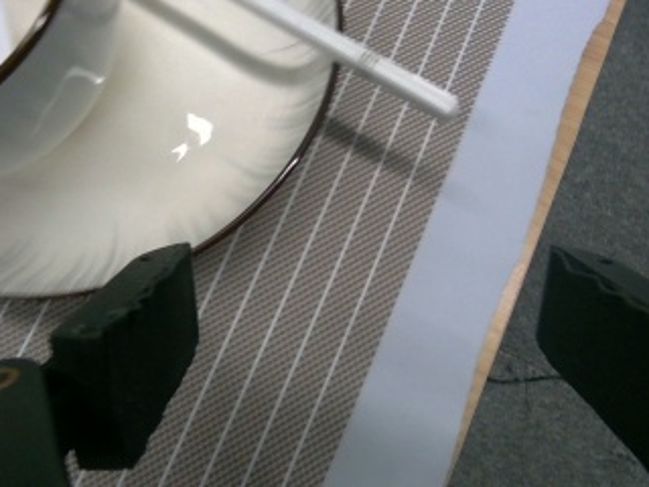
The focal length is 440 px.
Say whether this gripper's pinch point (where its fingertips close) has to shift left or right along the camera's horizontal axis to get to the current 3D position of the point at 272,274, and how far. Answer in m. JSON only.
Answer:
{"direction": "left", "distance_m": 0.028}

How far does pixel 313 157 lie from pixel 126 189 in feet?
0.225

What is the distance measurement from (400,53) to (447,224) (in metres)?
0.072

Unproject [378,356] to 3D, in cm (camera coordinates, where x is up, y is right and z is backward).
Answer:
(-4.0, 1.9, -15.9)

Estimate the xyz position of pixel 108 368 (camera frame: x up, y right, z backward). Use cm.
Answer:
(-1.8, -3.1, -6.3)

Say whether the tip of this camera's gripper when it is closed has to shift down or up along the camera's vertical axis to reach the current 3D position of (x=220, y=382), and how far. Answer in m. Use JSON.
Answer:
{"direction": "down", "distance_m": 0.042}

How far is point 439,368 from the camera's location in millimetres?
159

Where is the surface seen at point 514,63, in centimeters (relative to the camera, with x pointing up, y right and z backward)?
(7.4, 7.8, -18.0)

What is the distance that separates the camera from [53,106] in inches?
4.46

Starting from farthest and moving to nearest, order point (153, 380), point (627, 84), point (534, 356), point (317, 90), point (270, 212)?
point (627, 84) → point (534, 356) → point (270, 212) → point (317, 90) → point (153, 380)

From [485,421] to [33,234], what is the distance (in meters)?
0.798

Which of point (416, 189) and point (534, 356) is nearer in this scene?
point (416, 189)

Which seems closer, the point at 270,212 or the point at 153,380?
the point at 153,380

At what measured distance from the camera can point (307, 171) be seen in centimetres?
16.8

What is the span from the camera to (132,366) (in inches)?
2.75

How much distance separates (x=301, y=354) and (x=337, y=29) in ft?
0.364

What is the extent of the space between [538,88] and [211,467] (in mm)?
190

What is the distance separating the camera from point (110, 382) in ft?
0.210

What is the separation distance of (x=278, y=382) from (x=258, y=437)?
1.9cm

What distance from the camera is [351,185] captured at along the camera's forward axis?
0.551ft

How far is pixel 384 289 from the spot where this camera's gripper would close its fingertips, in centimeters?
5.2

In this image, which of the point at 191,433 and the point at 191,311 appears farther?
the point at 191,433

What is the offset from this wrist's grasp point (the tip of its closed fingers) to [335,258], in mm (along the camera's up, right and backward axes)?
(1, -5, -51)

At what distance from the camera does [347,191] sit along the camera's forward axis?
0.167m

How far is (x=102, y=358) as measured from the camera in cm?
6.2

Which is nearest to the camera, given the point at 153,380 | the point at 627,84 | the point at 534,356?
the point at 153,380

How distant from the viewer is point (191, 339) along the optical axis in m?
0.093
